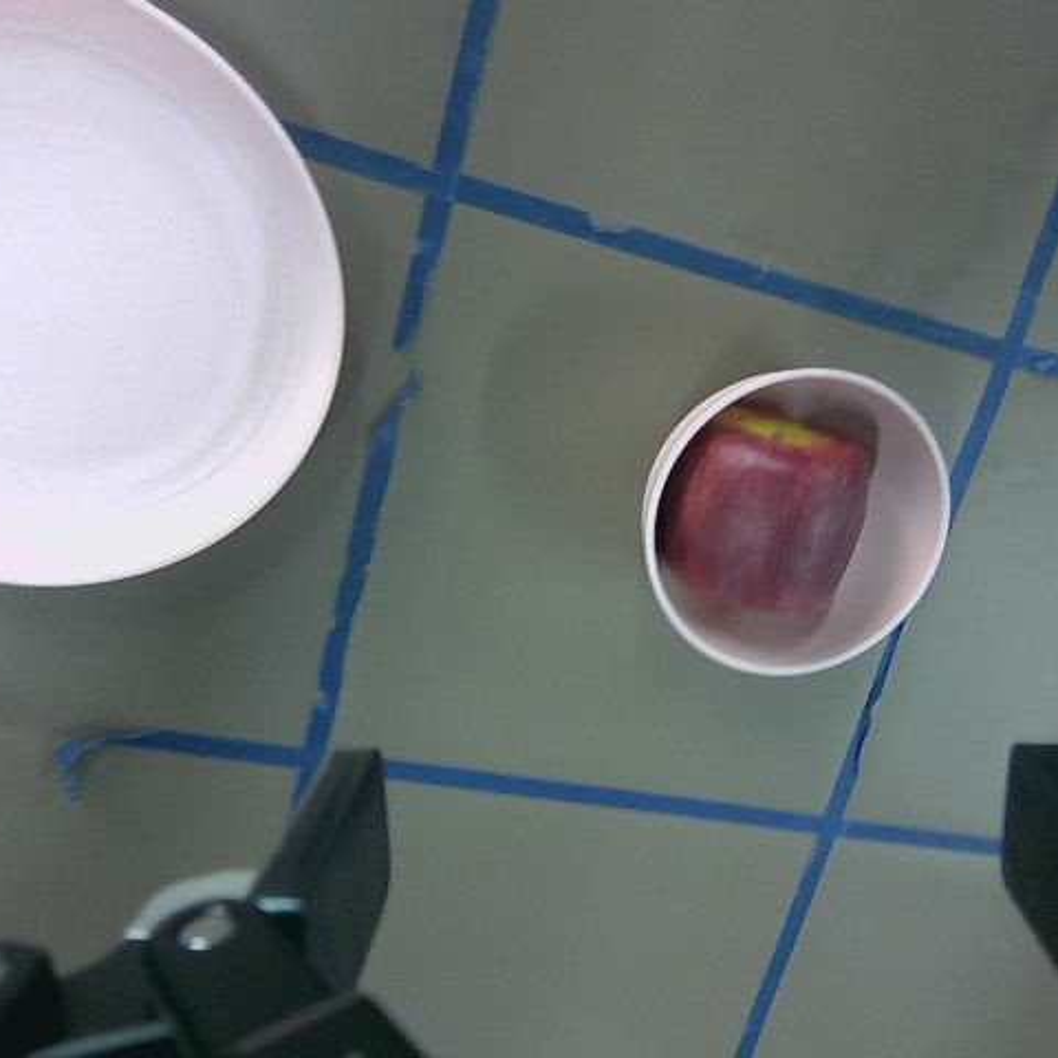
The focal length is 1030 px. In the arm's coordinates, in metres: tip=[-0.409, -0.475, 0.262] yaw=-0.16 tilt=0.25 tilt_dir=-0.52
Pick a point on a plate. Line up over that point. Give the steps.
Plate: pixel (122, 292)
Spot straight below the gripper: (506, 440)
Gap right in the image ≈ -0.128 m
Gap up in the image ≈ 0.061 m
Image right, in the arm's axes = (cos(yaw), sin(yaw)) = (cos(-0.16), sin(-0.16)) = (0.987, -0.159)
Image up, in the arm's axes = (-sin(yaw), cos(yaw)) = (0.159, 0.987)
Move = gap right · image right + gap up · image up = -0.128 · (0.987, -0.159) + 0.061 · (0.159, 0.987) = (-0.117, 0.081) m
New position = tip + move = (-0.409, -0.475) + (-0.117, 0.081) = (-0.526, -0.394) m
Distance to move = √((-0.117)² + 0.081²) = 0.142 m
Lined up before moving (within 0.02 m)? 0.142 ≥ 0.02, so no
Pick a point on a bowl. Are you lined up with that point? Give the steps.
Bowl: pixel (895, 556)
Spot straight below the gripper: (506, 440)
Gap right in the image ≈ 0.149 m
Gap up in the image ≈ -0.049 m
Image right, in the arm's axes = (cos(yaw), sin(yaw)) = (cos(-0.16), sin(-0.16)) = (0.987, -0.159)
Image up, in the arm's axes = (-sin(yaw), cos(yaw)) = (0.159, 0.987)
Move = gap right · image right + gap up · image up = 0.149 · (0.987, -0.159) + (-0.049) · (0.159, 0.987) = (0.139, -0.072) m
New position = tip + move = (-0.409, -0.475) + (0.139, -0.072) = (-0.270, -0.547) m
Distance to move = √(0.139² + (-0.072)²) = 0.157 m
Lined up (within 0.02 m)? 0.157 ≥ 0.02, so no
